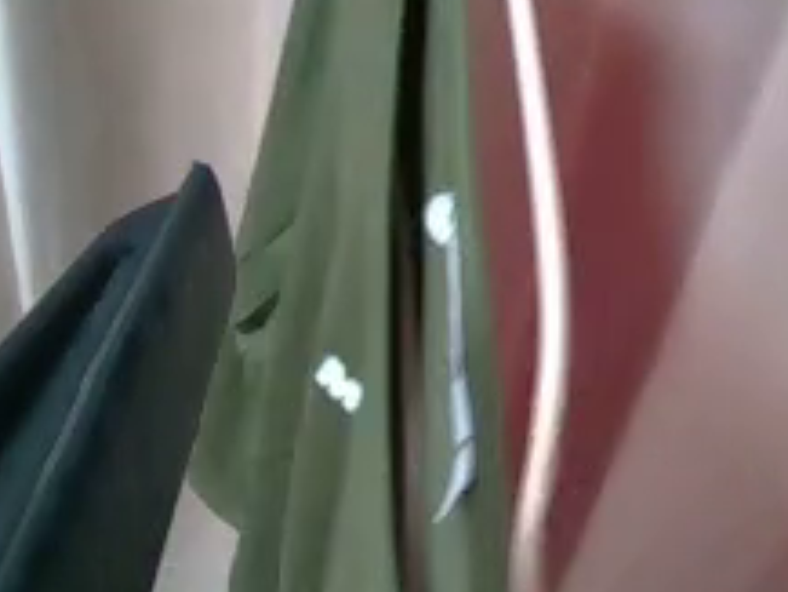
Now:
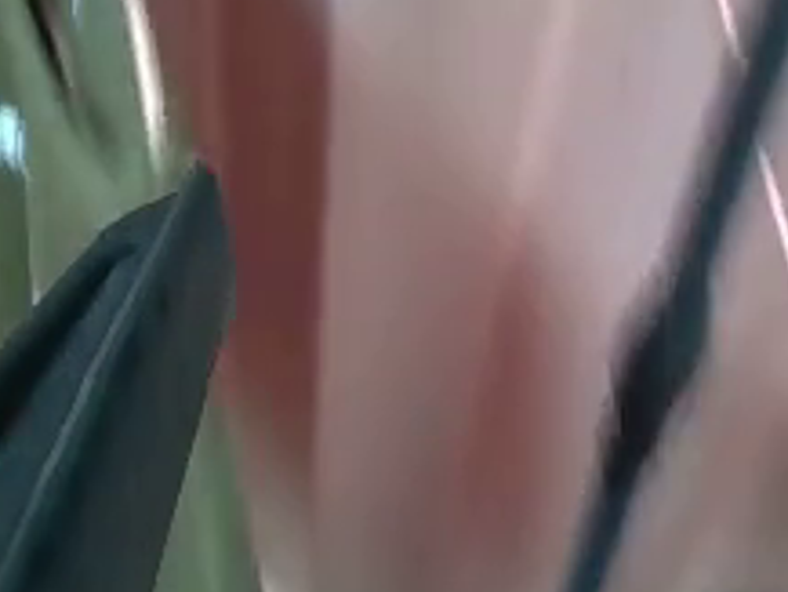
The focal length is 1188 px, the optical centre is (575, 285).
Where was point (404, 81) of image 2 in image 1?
[755, 308]
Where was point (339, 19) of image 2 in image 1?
[701, 232]
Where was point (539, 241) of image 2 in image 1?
out of view
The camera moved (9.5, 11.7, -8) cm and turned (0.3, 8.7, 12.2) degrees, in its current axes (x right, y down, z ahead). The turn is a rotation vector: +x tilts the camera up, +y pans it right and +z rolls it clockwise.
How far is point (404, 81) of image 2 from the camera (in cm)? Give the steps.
Match in image 1: (755, 308)
Lens distortion: small
Corrected for the turn = (755, 308) rotated by (-0.3, -8.7, -12.2) degrees = (576, 295)
Disparity in y = 295 - 81 = 214 px
Pixels from centre = 295 - 285 = 10 px
Depth = (focal length * move down - pixels from centre * move ahead) / disparity = (1188 * 11.7 - 10 * (-8)) / 214 = (13899.6 - (-80)) / 214 = 13979.6 / 214 = 65.3 cm
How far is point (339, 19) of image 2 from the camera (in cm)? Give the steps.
Match in image 1: (701, 232)
Lens distortion: small
Corrected for the turn = (701, 232) rotated by (-0.3, -8.7, -12.2) degrees = (508, 232)
Disparity in y = 232 - 19 = 213 px
Pixels from centre = 232 - 285 = -53 px
Depth = (focal length * move down - pixels from centre * move ahead) / disparity = (1188 * 11.7 - (-53) * (-8)) / 213 = (13899.6 - 424) / 213 = 13475.6 / 213 = 63.3 cm
